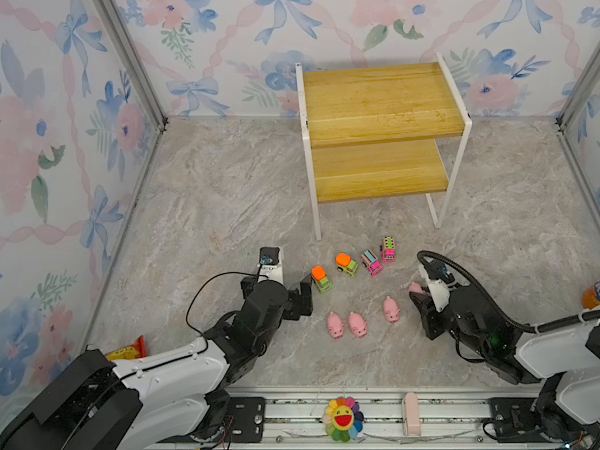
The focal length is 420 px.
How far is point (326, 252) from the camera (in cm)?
96.6
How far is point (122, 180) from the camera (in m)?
1.077
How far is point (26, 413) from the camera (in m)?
0.439
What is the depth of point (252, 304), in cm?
65.8
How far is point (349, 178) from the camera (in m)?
0.900
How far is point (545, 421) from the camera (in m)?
0.668
